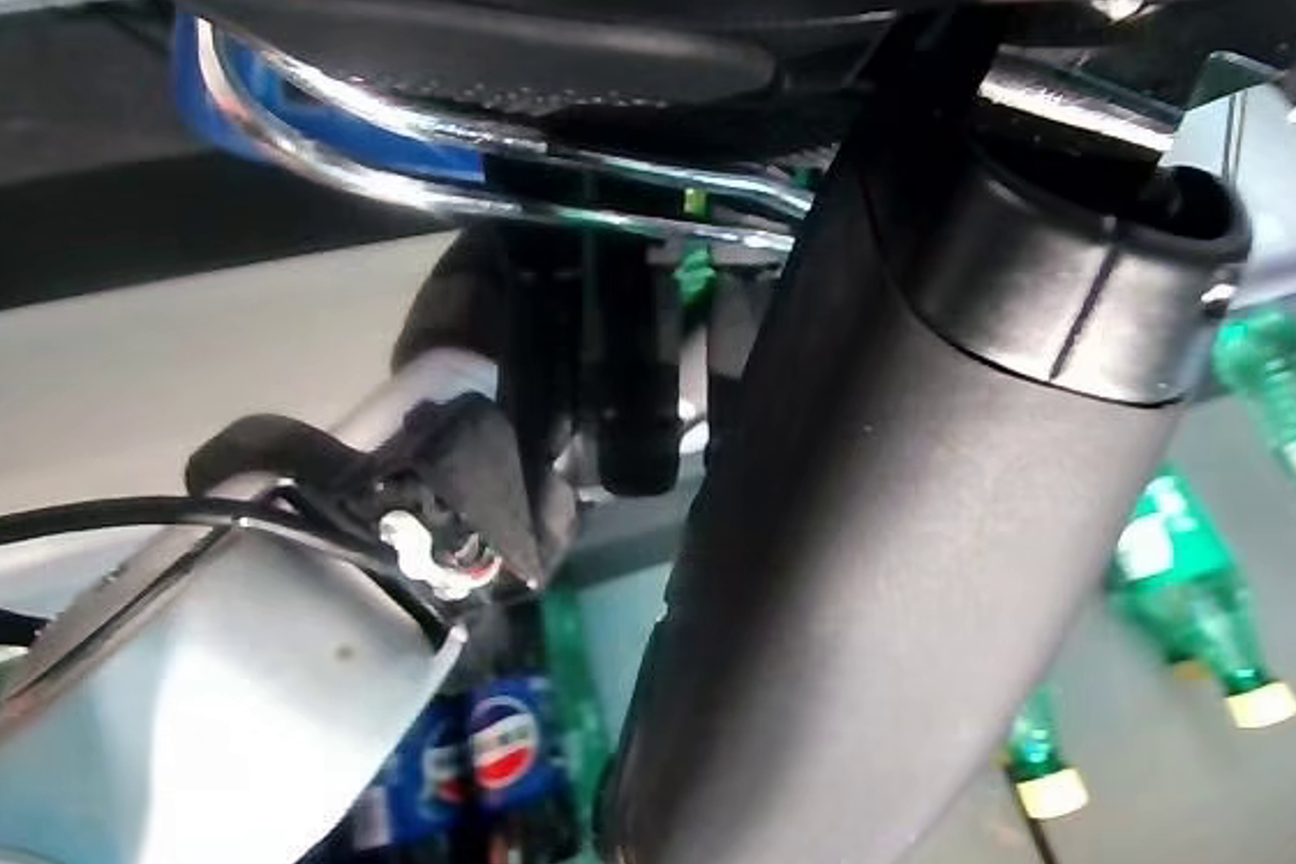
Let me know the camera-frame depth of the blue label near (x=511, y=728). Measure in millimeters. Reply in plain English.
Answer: The scene depth at the blue label near (x=511, y=728) is 462 millimetres.
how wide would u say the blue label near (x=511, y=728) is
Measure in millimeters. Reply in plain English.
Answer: For the blue label near (x=511, y=728), the width is 49 millimetres.
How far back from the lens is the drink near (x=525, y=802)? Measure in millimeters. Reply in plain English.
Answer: The camera is separated from the drink near (x=525, y=802) by 447 millimetres.
